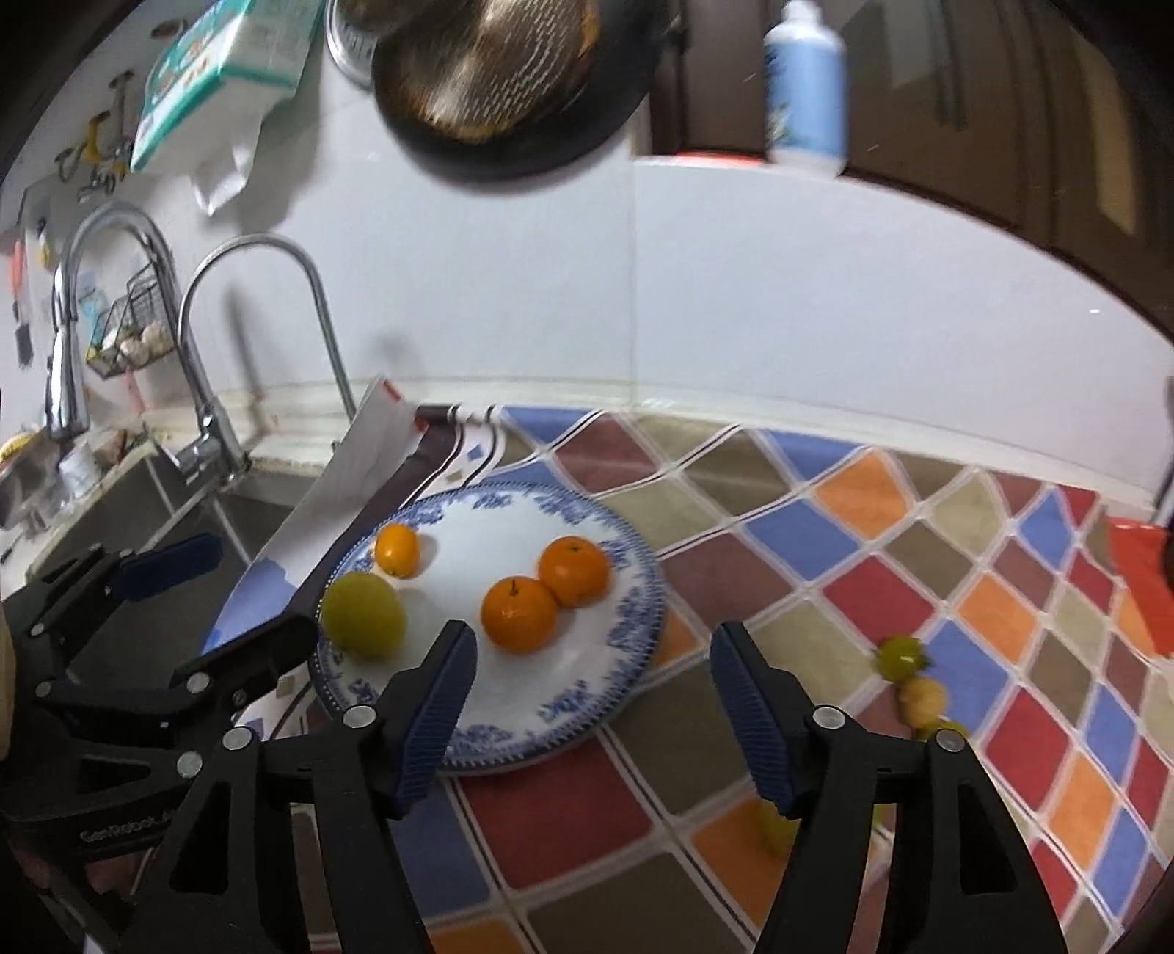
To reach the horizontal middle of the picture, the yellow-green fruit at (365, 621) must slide right.
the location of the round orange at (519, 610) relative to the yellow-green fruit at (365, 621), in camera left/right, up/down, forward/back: 81 mm right, 7 mm up and 13 mm forward
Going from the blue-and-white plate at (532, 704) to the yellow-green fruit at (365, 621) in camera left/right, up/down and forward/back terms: 88 mm left, 37 mm up and 4 mm forward.
